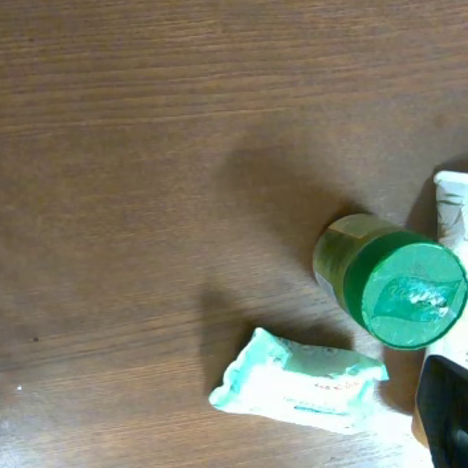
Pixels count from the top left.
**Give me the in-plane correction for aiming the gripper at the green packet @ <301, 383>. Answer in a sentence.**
It needs 6.5 cm right and 15.6 cm down.

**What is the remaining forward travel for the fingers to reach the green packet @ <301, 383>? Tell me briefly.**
Estimated 15.1 cm.

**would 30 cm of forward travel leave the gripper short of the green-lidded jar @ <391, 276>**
no

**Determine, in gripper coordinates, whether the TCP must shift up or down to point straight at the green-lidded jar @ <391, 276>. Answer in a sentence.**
Shift down.

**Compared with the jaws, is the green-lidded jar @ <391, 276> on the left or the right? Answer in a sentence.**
The answer is right.

